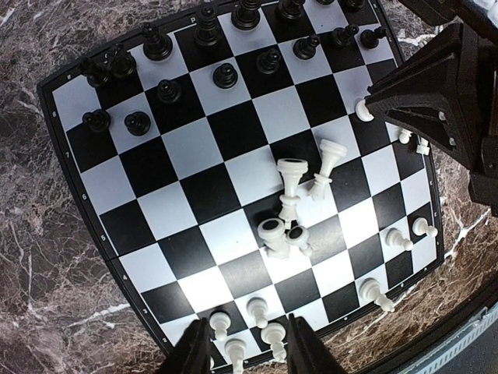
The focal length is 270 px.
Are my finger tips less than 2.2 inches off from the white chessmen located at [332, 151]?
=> no
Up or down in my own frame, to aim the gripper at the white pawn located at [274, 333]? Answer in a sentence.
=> To aim directly at the white pawn located at [274, 333], the end effector must shift, in its own frame, down.
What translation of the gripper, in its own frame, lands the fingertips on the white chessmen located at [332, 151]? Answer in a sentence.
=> The hand-frame displacement from the fingertips to the white chessmen located at [332, 151] is 2.2 inches to the right, 1.7 inches up and 3.8 inches forward.
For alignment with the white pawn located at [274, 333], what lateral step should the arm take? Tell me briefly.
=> Just about 0.9 inches to the right.
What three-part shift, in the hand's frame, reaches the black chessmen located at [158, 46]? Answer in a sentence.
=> It's 2.1 inches to the left, 4.3 inches up and 4.1 inches forward.
